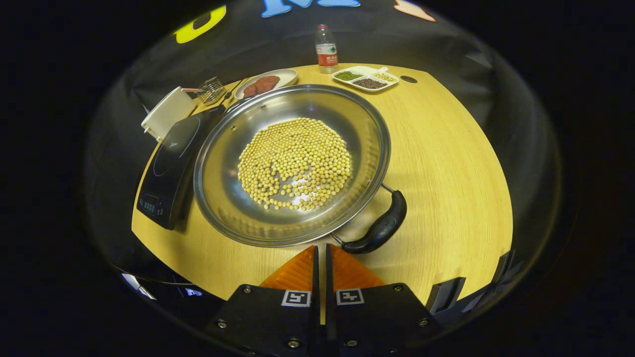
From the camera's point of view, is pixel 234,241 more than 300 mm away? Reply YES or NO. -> NO
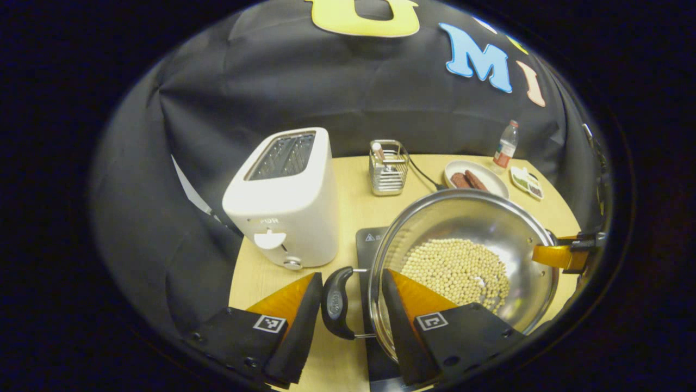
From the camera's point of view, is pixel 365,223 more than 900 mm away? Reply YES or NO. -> NO
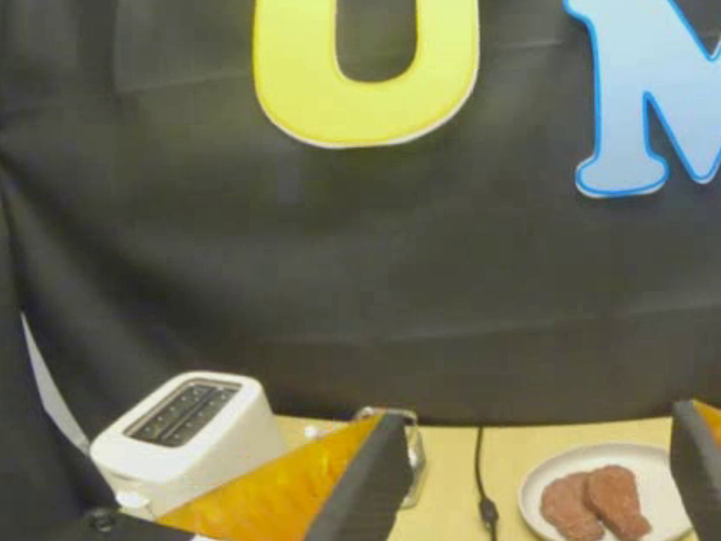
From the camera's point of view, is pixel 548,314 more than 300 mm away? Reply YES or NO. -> YES
